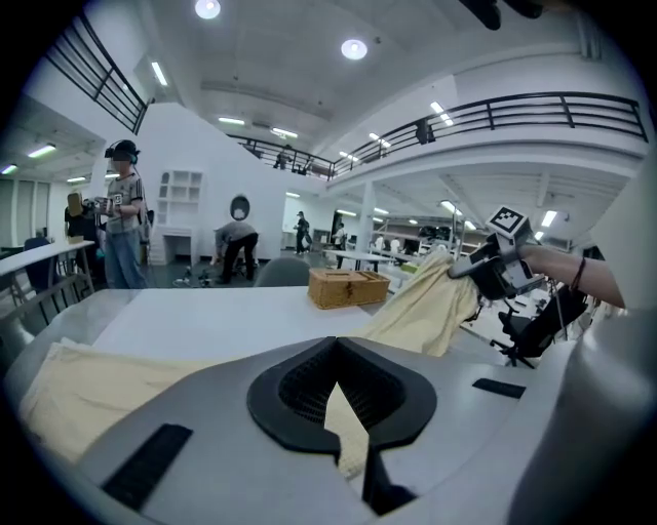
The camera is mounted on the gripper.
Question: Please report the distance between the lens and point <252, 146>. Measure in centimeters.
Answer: 404.9 centimeters

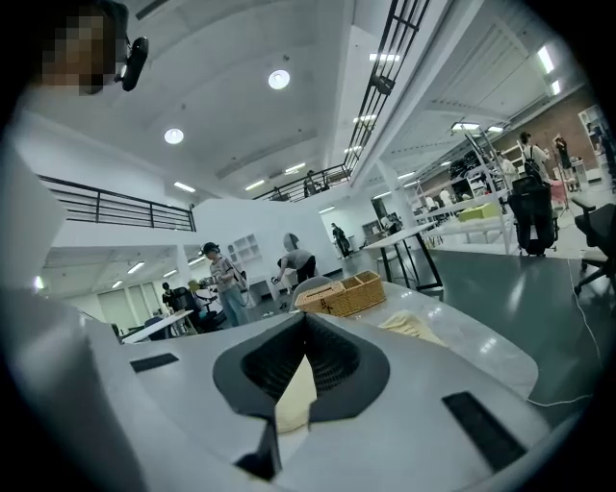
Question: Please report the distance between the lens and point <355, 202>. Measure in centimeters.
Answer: 603.5 centimeters

